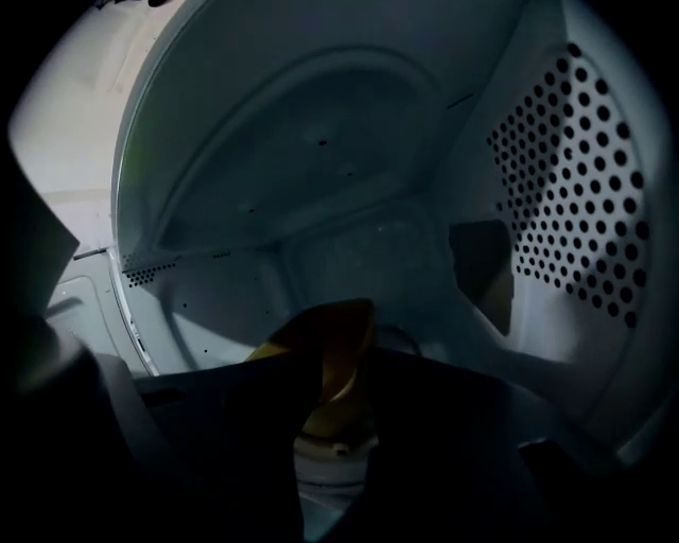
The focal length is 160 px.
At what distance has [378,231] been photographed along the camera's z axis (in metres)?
0.252

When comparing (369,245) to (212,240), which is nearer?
(212,240)

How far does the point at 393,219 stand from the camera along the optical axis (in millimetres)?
239

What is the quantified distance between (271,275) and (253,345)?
13.7 centimetres

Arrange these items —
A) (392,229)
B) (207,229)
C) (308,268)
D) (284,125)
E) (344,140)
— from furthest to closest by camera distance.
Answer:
(308,268) → (392,229) → (207,229) → (344,140) → (284,125)

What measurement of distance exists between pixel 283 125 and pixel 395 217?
0.664 ft

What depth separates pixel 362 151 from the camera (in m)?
0.120

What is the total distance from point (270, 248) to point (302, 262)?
7.3cm

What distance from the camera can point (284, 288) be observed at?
32.4cm

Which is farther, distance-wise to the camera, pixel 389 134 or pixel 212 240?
pixel 212 240

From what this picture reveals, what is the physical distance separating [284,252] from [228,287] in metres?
0.134

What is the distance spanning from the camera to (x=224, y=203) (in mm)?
127

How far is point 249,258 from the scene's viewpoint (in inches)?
10.48

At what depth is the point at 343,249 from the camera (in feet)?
0.924

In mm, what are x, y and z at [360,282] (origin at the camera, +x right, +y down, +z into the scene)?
(33, 22, 277)

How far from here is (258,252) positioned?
0.933ft

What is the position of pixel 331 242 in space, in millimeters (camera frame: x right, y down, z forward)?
(-18, -50, 287)
